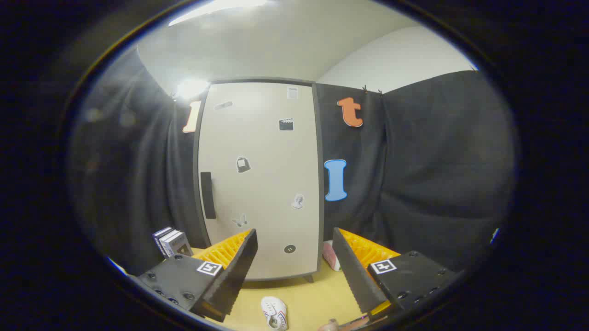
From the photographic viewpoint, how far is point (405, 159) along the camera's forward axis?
849 mm

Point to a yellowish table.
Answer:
[317,294]

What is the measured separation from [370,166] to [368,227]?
0.591 meters

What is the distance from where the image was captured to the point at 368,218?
1.059 m

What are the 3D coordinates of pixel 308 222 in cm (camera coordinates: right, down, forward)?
(2.9, 17.1, 41.5)

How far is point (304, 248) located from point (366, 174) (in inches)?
30.23

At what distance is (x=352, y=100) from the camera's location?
96.2 cm

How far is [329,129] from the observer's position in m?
0.958

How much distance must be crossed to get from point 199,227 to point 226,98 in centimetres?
97.4

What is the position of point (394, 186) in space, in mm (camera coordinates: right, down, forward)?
(691, 124, 934)

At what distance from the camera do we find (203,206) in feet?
1.108

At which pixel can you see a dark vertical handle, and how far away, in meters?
(208, 195), 0.341 meters

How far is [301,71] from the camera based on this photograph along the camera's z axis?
201.9 centimetres

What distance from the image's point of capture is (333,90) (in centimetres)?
96.0

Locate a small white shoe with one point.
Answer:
(274, 312)

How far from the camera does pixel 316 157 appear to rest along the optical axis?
420mm

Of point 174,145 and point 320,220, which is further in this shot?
point 174,145

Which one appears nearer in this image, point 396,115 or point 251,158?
point 251,158

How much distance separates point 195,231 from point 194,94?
4.037ft

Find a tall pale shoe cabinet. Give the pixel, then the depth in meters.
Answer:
(260, 184), 0.382 meters

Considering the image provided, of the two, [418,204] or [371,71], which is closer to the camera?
[418,204]
